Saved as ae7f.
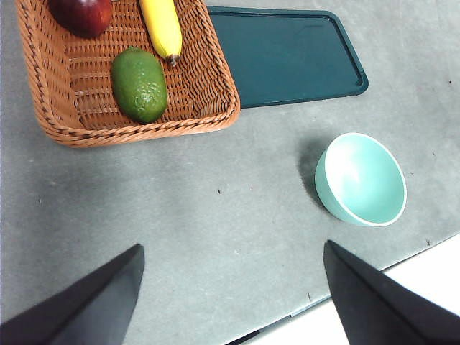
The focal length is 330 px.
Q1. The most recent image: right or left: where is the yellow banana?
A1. left

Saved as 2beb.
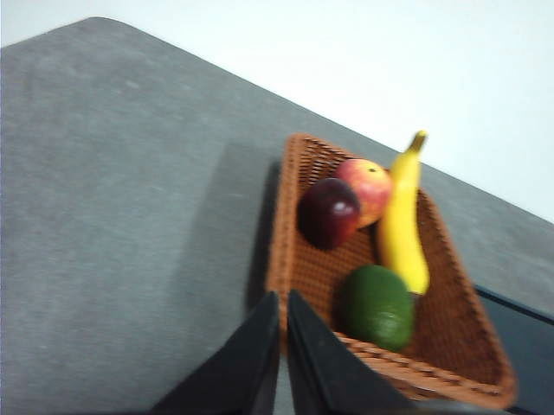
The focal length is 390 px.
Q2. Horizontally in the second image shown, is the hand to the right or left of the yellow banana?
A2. left

